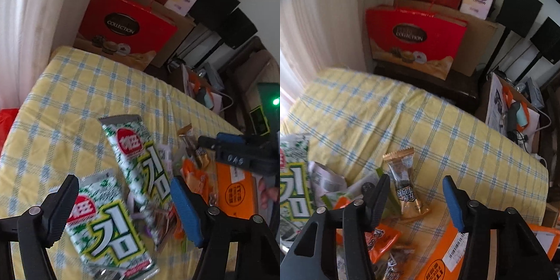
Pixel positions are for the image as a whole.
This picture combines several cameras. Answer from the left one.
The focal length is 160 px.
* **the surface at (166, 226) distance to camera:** 0.15 meters
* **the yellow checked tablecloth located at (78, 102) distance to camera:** 0.22 meters
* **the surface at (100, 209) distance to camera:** 0.16 meters
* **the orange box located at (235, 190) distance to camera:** 0.25 meters
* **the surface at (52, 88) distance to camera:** 0.20 meters
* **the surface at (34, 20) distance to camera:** 0.14 meters
